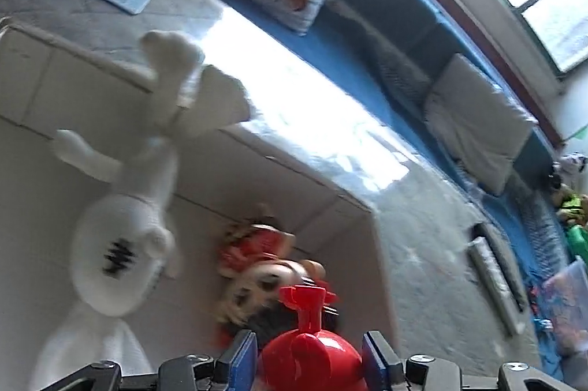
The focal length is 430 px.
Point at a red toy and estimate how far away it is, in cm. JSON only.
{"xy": [311, 367], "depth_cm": 14.1}
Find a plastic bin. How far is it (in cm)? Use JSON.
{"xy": [577, 320], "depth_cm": 163.5}
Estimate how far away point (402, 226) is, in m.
0.490
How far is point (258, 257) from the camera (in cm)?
24.6
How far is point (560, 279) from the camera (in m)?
1.771
